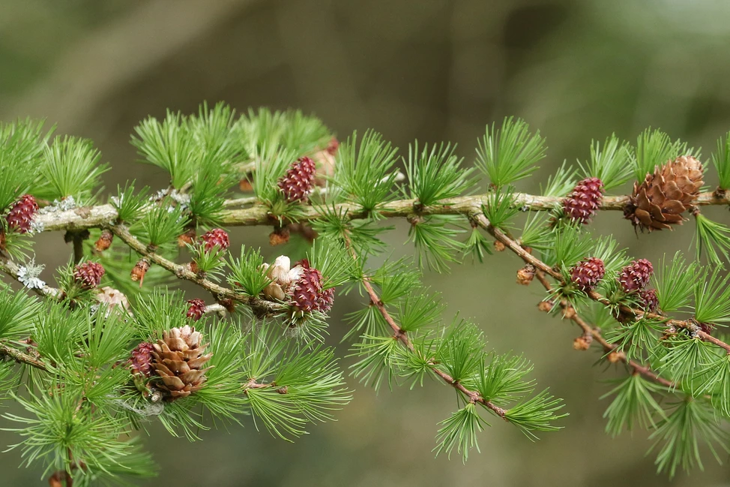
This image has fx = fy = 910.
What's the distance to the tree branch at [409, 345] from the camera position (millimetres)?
306 millimetres
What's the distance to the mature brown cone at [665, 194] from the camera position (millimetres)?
314 millimetres
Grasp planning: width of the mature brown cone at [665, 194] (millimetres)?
20 millimetres
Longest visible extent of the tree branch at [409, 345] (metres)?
0.082 metres
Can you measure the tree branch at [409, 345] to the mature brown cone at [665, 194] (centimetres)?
10.3 centimetres
